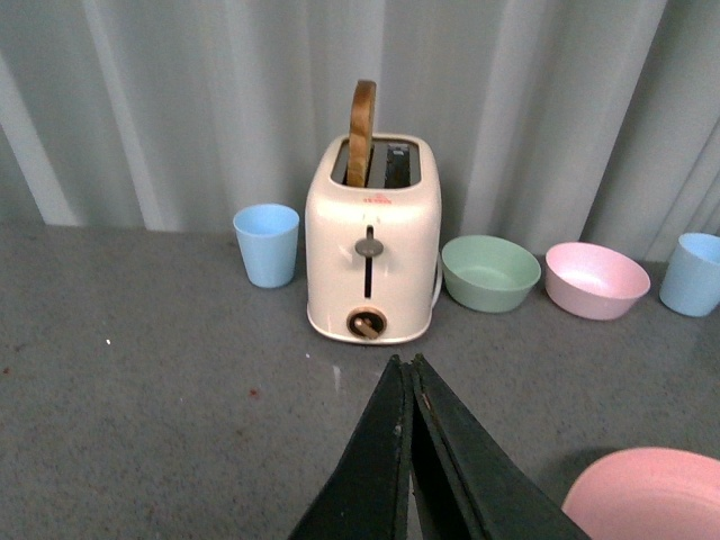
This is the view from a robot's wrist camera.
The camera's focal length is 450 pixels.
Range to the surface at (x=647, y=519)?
Around 0.327 meters

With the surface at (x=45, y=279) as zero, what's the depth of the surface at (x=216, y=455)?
Around -0.198 meters

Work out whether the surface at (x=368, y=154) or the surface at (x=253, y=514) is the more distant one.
The surface at (x=368, y=154)

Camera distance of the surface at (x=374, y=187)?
Around 0.436 meters

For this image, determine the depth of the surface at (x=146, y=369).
Around 0.444 meters

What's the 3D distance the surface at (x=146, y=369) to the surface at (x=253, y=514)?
Around 0.196 meters

